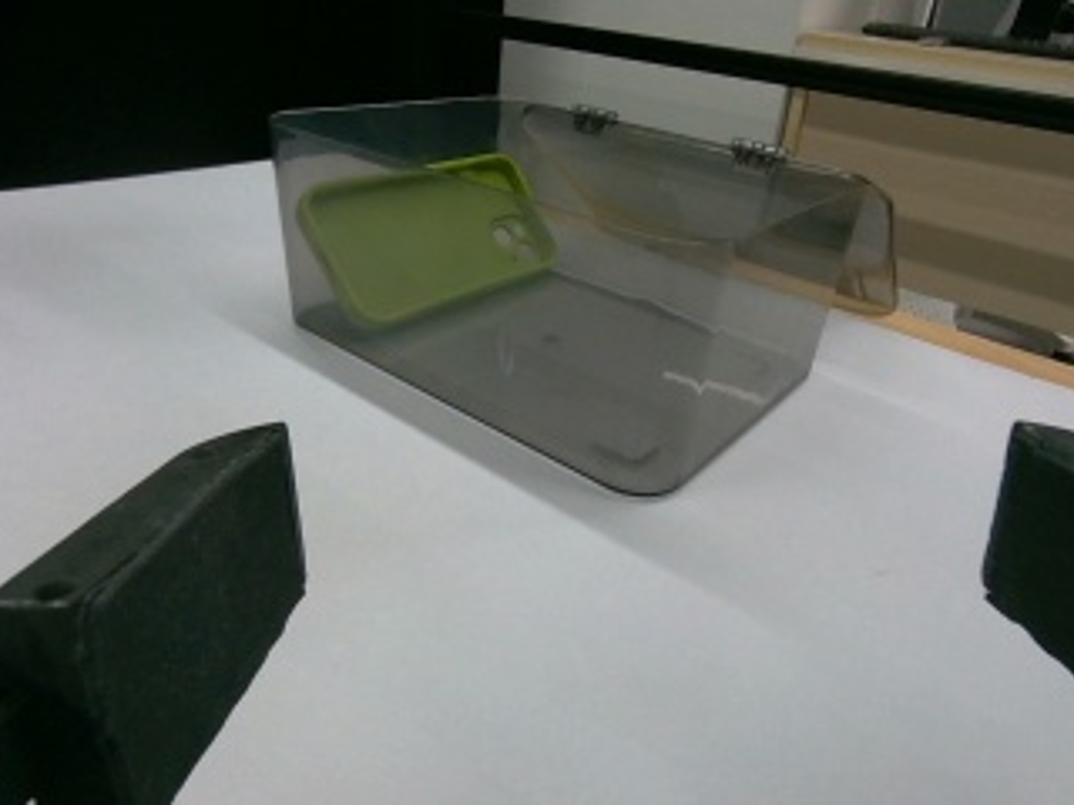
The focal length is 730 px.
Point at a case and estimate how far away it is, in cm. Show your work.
Pixel: (424, 236)
Endpoints: (405, 170), (450, 304)
Span in the image = sqrt((450 - 405)^2 + (304 - 170)^2) = 141 px
Real span ≈ 5.3 cm
Distance from the camera = focal length * real span / span in the image = 730 * 5.3 / 141 = 27.4 cm
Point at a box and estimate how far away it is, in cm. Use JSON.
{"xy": [676, 417], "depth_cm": 25.4}
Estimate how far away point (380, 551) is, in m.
0.235
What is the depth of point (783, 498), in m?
0.282
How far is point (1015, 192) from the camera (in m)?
1.263
